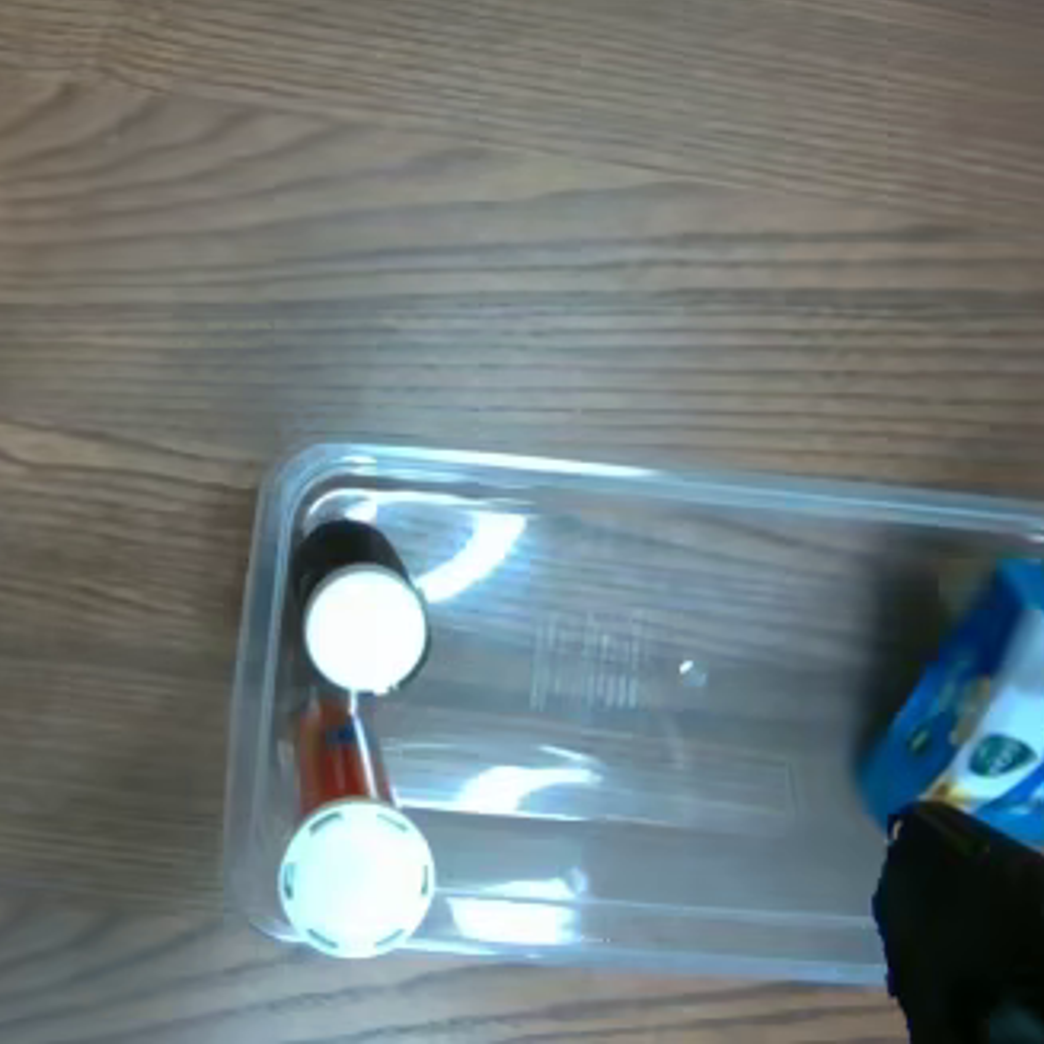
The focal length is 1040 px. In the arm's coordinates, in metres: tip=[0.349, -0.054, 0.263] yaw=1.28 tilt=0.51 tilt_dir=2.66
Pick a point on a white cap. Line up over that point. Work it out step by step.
White cap: pixel (365, 611)
Where the gripper would land: (306, 642)
Error right in the picture ≈ 0.014 m
Error up in the picture ≈ 0.007 m
Picture right, in the arm's axes = (cos(yaw), sin(yaw)) = (cos(1.28), sin(1.28)) = (0.287, 0.958)
Picture up, in the arm's axes = (-sin(yaw), cos(yaw)) = (-0.958, 0.287)
Move = error right * picture right + error up * picture up = 0.014 * (0.287, 0.958) + 0.007 * (-0.958, 0.287) = (-0.003, 0.015) m
Target = tip + move = (0.349, -0.054) + (-0.003, 0.015) = (0.346, -0.039) m
Length of the move = sqrt((-0.003)^2 + 0.015^2) = 0.015 m
Lined up already (within 0.02 m)? 0.015 < 0.02, so yes
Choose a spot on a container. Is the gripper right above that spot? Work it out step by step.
Container: pixel (691, 624)
Where the gripper would land: (306, 642)
Error right in the picture ≈ 0.144 m
Error up in the picture ≈ -0.007 m
Picture right, in the arm's axes = (cos(yaw), sin(yaw)) = (cos(1.28), sin(1.28)) = (0.287, 0.958)
Picture up, in the arm's axes = (-sin(yaw), cos(yaw)) = (-0.958, 0.287)
Move = error right * picture right + error up * picture up = 0.144 * (0.287, 0.958) + (-0.007) * (-0.958, 0.287) = (0.048, 0.136) m
Target = tip + move = (0.349, -0.054) + (0.048, 0.136) = (0.397, 0.082) m
Length of the move = sqrt(0.048^2 + 0.136^2) = 0.144 m
Lined up (within 0.02 m)? 0.144 >= 0.02, so no
